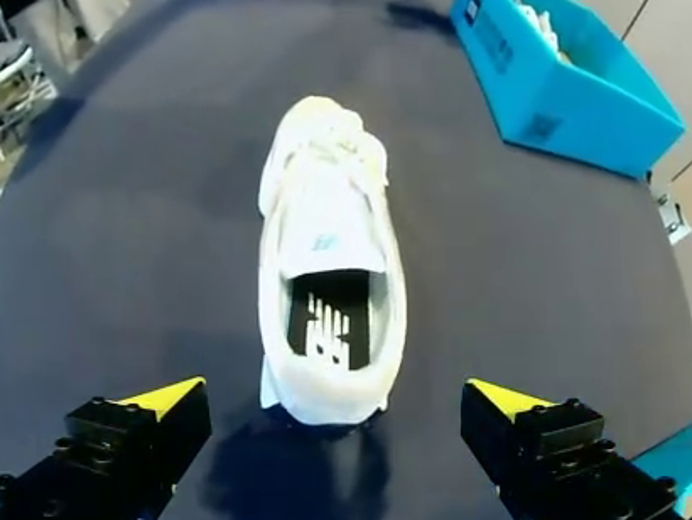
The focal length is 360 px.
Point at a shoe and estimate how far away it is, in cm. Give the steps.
Location: (331, 171)
Edges: (260, 261), (399, 261)
Span in pixels = 399 - 260 = 139 px
Actual span ≈ 8.4 cm
Distance = focal length * actual span / span in pixels = 360 * 8.4 / 139 = 21.8 cm
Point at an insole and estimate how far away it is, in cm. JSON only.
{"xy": [331, 301], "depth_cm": 25.2}
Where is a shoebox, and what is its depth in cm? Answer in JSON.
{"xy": [586, 103], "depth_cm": 32.3}
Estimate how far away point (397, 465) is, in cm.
23.8
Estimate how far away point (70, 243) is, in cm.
28.1
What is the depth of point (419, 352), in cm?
28.0
